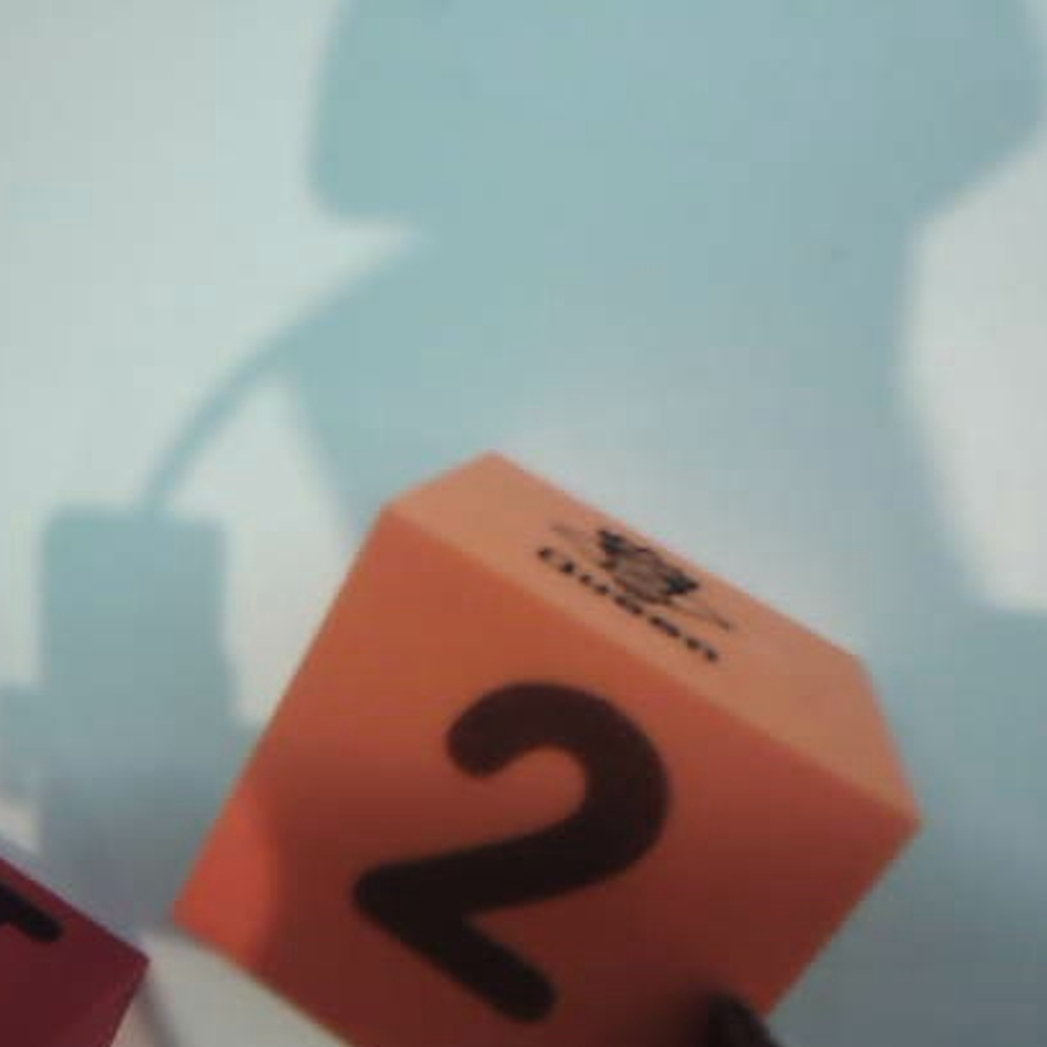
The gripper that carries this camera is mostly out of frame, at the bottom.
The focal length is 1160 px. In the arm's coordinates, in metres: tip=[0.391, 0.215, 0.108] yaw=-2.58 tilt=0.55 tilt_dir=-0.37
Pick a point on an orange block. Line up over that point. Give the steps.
Orange block: at (545, 827)
Where the gripper would land: (343, 919)
Offset right in the image ≈ 0.020 m
Offset up in the image ≈ 0.012 m
Image right, in the arm's axes = (cos(yaw), sin(yaw)) = (cos(-2.58), sin(-2.58)) = (-0.846, -0.533)
Image up, in the arm's axes = (-sin(yaw), cos(yaw)) = (0.533, -0.846)
Move = offset right · image right + offset up · image up = 0.020 · (-0.846, -0.533) + 0.012 · (0.533, -0.846) = (-0.011, -0.021) m
Goal = tip + move = (0.391, 0.215) + (-0.011, -0.021) = (0.380, 0.194) m
Length of the move = √((-0.011)² + (-0.021)²) = 0.024 m
Lined up before the move (within 0.02 m)? 0.024 ≥ 0.02, so no
